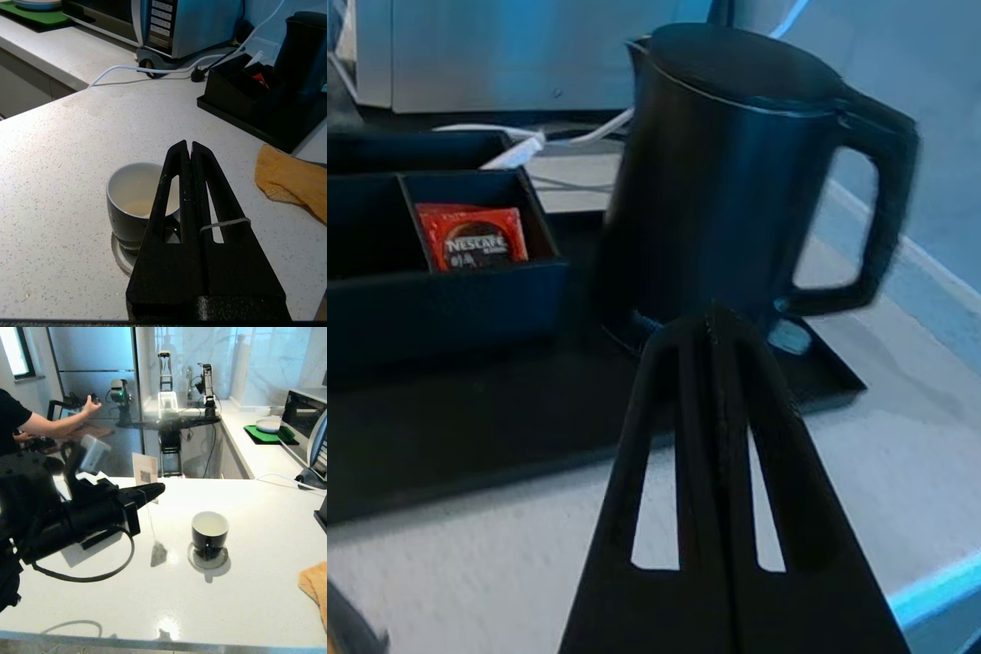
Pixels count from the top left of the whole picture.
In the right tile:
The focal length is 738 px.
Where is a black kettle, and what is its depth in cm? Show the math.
Pixel: (727, 179)
Edge pixels: (616, 178), (895, 247)
Size in pixels = sqrt((895 - 616)**2 + (247 - 178)**2) = 287 px
Actual size ~ 17.5 cm
Depth = focal length * actual size / size in pixels = 738 * 17.5 / 287 = 45.0 cm
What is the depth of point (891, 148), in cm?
40.5
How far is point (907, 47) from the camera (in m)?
0.583
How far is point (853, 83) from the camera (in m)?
0.631
